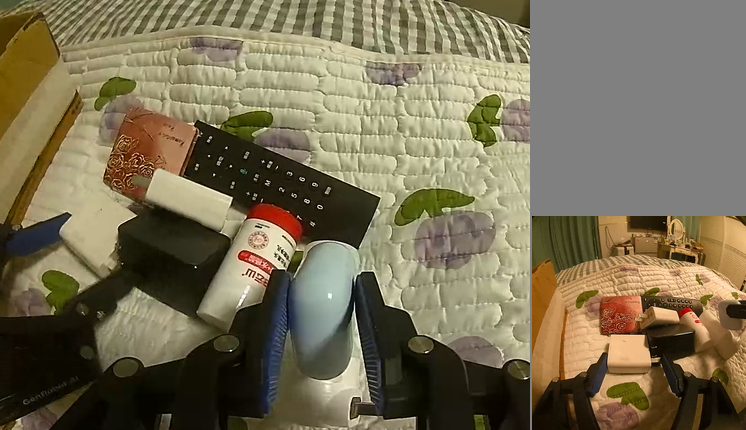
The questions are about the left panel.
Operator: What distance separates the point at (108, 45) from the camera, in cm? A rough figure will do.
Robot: Along the camera's viewing axis, the point at (108, 45) is 28 centimeters out.
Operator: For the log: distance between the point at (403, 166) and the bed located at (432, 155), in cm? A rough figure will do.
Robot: The estimated distance from the bed located at (432, 155) to the point at (403, 166) is 2 centimeters.
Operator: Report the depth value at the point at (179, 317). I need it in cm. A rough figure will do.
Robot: The point at (179, 317) has a depth from the camera of 19 centimeters.
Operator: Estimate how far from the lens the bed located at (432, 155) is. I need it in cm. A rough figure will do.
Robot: The bed located at (432, 155) appears at a camera distance of 21 centimeters.
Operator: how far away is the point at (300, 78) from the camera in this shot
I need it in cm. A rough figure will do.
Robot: Looking through the camera, the point at (300, 78) is about 23 centimeters away.
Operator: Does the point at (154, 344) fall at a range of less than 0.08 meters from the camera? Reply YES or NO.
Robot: NO
